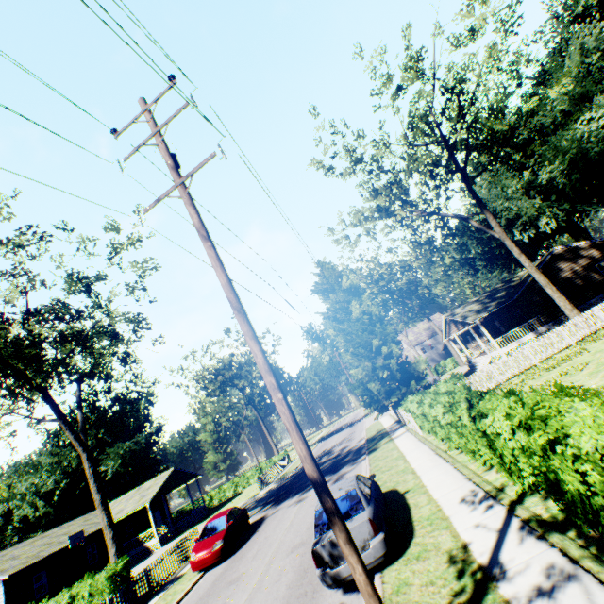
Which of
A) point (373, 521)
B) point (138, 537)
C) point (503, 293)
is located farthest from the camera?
point (138, 537)

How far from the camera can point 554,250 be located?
29141 mm

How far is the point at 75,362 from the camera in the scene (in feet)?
71.8

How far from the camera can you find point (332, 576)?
22.1ft

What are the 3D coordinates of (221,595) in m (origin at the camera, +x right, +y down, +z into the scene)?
(-2.83, 10.29, 10.60)

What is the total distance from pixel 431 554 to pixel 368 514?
1.43 meters

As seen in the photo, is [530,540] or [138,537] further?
[138,537]

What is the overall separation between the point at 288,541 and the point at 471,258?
46852mm

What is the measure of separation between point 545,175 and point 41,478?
248ft

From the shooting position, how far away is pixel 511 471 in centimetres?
755

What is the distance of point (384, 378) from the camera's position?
2503 cm

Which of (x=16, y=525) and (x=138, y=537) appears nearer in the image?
(x=138, y=537)

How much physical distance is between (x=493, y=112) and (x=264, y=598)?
28312 millimetres

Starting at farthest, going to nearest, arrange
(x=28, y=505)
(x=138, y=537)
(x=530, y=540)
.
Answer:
(x=28, y=505) → (x=138, y=537) → (x=530, y=540)

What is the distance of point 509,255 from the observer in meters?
40.5

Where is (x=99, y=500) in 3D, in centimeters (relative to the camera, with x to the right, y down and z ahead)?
(-1165, 1143, 1738)

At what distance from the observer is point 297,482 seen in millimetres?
24500

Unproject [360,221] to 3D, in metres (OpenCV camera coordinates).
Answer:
(5.46, -7.59, 28.39)

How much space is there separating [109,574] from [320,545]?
46.0ft

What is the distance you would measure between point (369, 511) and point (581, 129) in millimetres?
42005

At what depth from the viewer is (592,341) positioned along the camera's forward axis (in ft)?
56.1

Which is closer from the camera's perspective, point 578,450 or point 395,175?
point 578,450

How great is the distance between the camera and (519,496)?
6863 millimetres
